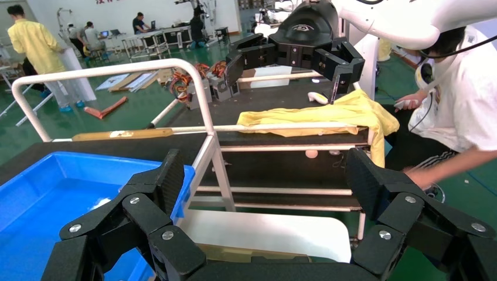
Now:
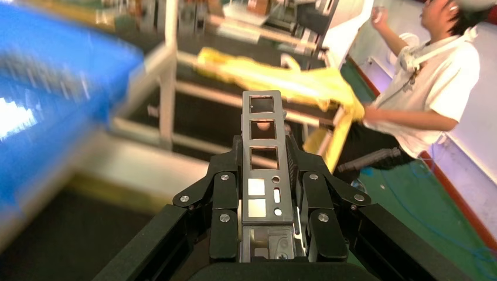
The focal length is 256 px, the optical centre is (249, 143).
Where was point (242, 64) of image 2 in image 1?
[274, 117]
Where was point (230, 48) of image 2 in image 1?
[264, 101]
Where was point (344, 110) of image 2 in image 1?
[374, 131]
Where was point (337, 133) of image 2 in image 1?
[373, 152]
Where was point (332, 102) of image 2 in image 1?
[359, 126]
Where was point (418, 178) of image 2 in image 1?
out of view
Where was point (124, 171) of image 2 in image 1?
[200, 235]
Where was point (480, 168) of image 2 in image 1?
out of view
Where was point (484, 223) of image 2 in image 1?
out of view
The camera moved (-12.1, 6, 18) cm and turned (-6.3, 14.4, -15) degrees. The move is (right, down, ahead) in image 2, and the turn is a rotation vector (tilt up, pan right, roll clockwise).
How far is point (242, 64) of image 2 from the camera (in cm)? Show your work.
In image 1: (274, 117)
Lens distortion: small
Without the rotation = (274, 117) rotated by (6.3, -14.4, 15) degrees = (220, 87)
Disparity in y = 87 - 64 = 23 px
Pixels from centre = 87 - 143 = -56 px
Depth = (focal length × move down - pixels from centre × move ahead) / disparity = (256 × 6 - (-56) × 18) / 23 = (1536 - (-1008)) / 23 = 2544 / 23 = 110.6 cm
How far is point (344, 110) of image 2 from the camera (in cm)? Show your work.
In image 1: (374, 131)
Lens distortion: small
Without the rotation = (374, 131) rotated by (6.3, -14.4, 15) degrees = (305, 127)
Disparity in x = 305 - 344 = -39 px
Pixels from centre = 305 - 249 = 56 px
Depth = (focal length × move right - pixels from centre × move ahead) / disparity = (256 × (-12.1) - 56 × 18) / (-39) = (-3097.6 - 1008) / (-39) = -4105.6 / (-39) = 105.3 cm
